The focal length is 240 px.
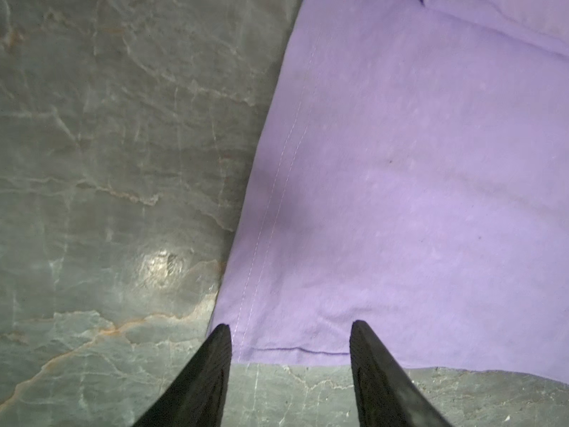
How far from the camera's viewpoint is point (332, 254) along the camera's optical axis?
0.466ft

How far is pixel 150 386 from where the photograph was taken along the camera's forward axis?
5.36 inches

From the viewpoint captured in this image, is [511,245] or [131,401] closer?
[131,401]

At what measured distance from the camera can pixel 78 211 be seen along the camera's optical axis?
0.115 metres

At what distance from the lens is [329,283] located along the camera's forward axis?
14.5 centimetres

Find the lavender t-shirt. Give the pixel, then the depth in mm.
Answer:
[431,185], 144 mm

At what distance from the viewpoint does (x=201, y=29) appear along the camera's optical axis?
0.111 metres

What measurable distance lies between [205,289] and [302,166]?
82 mm

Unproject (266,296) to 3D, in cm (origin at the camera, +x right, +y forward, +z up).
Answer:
(-1.0, 14.0, -4.5)

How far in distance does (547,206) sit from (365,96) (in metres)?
0.159

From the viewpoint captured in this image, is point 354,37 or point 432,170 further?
point 432,170

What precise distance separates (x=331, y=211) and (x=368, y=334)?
0.222 ft

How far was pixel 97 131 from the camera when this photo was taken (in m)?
0.111

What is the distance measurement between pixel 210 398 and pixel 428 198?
0.147 meters

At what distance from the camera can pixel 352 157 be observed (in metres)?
0.133

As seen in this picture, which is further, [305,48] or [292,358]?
[292,358]

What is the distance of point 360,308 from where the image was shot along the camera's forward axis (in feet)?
0.498

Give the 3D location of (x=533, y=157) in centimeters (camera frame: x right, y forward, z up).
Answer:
(17.1, 15.6, 3.5)
